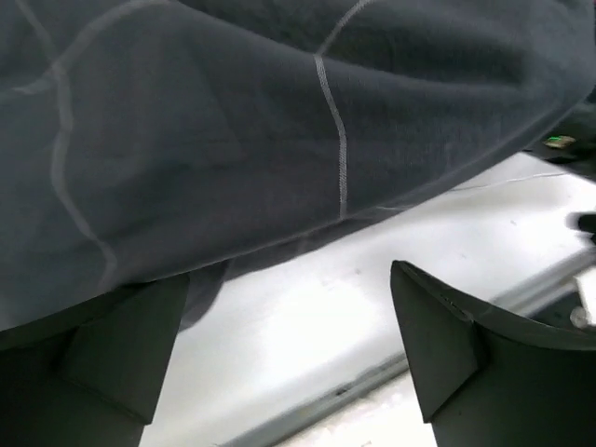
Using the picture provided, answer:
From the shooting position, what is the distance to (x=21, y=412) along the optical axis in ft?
0.209

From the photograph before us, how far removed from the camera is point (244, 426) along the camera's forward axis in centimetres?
40.9

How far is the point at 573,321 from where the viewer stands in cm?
51.2

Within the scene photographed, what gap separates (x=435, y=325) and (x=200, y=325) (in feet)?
1.093

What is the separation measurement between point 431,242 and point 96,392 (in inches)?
17.03

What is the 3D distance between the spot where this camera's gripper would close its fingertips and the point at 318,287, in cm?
27.9

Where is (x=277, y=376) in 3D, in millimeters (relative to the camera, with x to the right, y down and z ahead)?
(-27, 169, 416)

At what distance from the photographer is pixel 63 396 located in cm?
7.3

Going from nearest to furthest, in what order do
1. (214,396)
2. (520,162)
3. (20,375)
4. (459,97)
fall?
(20,375)
(459,97)
(214,396)
(520,162)

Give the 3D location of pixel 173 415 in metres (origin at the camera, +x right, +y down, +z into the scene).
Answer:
(-0.136, 0.201, 0.388)

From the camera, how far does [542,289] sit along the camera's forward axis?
0.503m

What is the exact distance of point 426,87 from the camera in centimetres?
9.9

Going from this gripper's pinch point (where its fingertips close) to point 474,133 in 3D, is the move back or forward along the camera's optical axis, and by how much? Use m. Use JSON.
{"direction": "back", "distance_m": 0.050}

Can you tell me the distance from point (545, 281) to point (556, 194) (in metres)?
0.125

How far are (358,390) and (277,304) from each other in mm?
151

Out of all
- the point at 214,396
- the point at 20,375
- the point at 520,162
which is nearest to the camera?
the point at 20,375

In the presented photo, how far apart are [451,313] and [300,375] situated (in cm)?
36.8

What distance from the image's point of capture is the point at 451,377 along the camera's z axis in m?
0.090

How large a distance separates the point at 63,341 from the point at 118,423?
0.112ft

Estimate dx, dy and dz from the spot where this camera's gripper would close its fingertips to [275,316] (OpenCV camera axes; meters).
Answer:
(-0.023, 0.082, 0.262)

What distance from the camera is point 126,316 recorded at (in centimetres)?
9.8

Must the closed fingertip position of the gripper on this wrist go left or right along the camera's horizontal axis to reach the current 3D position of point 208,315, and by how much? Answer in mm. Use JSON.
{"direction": "left", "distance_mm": 94}

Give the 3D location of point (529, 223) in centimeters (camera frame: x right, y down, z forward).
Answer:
(31.6, -0.8, 49.9)

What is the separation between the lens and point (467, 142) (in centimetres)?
10.1

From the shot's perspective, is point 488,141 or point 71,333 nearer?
point 71,333

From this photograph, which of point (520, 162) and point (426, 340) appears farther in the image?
point (520, 162)

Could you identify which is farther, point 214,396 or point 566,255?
point 566,255
